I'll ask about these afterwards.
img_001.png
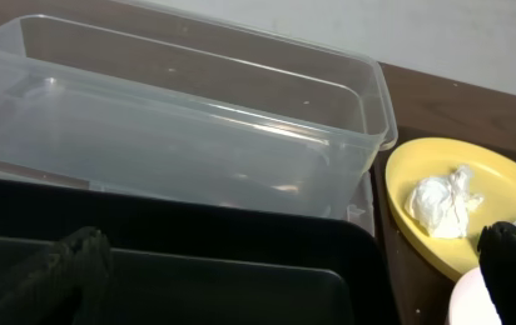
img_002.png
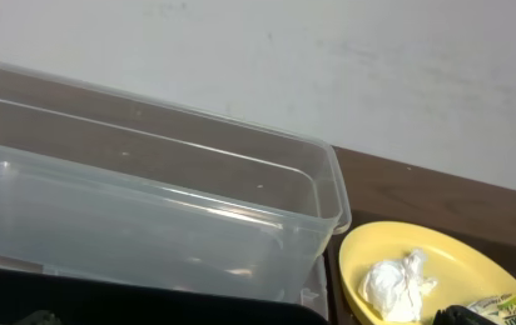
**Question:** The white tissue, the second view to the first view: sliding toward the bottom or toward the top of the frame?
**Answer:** Toward the top.

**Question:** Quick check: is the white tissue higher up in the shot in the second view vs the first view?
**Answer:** No.

